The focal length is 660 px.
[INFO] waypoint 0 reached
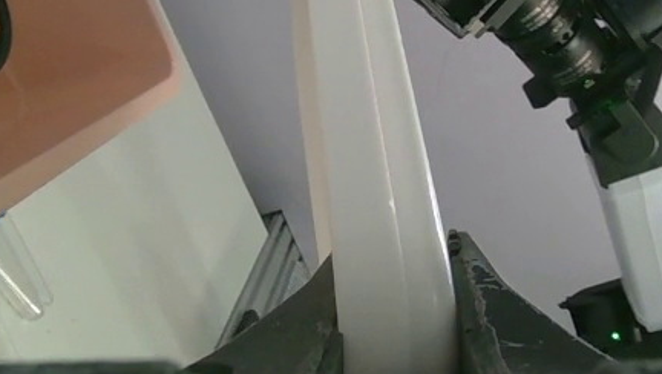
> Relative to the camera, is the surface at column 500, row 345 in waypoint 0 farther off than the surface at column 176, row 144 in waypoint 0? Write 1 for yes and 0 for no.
0
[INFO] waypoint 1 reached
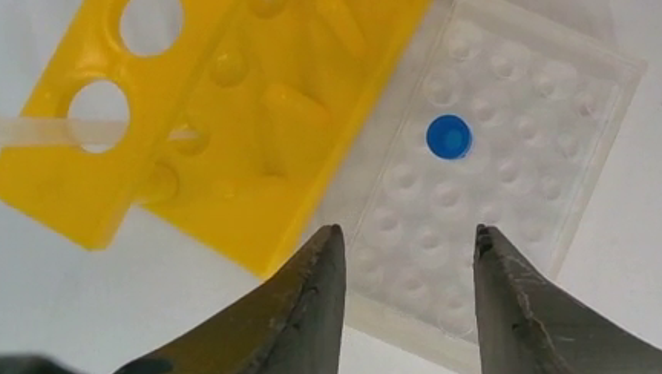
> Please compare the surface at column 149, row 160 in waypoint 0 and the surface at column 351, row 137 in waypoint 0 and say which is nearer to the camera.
The surface at column 351, row 137 in waypoint 0.
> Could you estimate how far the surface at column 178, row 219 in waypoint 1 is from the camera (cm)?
Around 27.6 centimetres.
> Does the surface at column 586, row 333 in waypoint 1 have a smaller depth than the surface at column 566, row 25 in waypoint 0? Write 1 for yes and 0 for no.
1
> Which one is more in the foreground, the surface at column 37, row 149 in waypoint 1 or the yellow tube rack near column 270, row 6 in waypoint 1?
The surface at column 37, row 149 in waypoint 1.
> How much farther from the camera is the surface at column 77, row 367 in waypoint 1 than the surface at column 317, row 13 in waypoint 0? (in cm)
16.6 centimetres.
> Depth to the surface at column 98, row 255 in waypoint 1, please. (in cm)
Around 29.5 centimetres.
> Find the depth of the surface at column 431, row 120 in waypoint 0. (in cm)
Around 85.6 centimetres.
